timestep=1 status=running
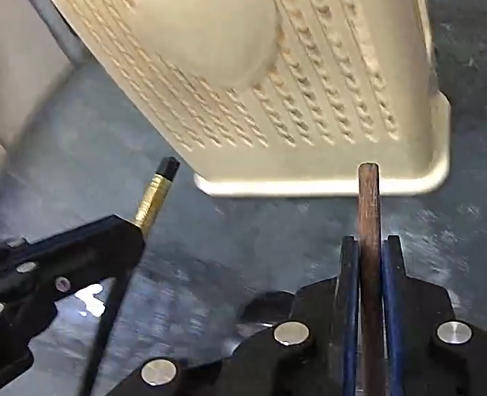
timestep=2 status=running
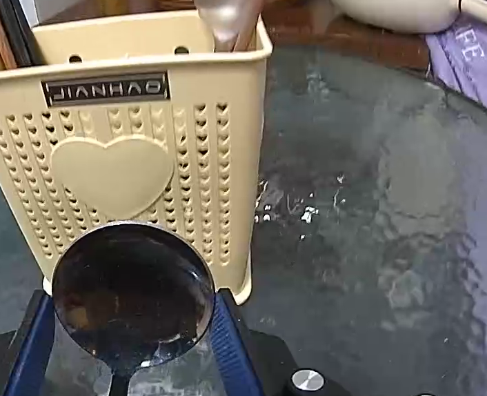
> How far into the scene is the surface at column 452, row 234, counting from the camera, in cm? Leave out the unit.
31.3
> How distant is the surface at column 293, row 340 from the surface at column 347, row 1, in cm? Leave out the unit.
63.9
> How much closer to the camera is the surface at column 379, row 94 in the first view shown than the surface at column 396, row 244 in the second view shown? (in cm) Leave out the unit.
16.1
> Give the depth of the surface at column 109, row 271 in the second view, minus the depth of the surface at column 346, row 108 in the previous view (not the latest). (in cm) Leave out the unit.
-4.1
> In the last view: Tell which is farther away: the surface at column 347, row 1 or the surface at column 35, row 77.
surface at column 347, row 1
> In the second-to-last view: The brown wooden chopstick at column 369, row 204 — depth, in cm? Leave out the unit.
11.9
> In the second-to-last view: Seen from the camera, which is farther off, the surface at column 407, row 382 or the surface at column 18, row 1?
surface at column 18, row 1
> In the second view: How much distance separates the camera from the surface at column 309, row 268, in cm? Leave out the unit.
28.5
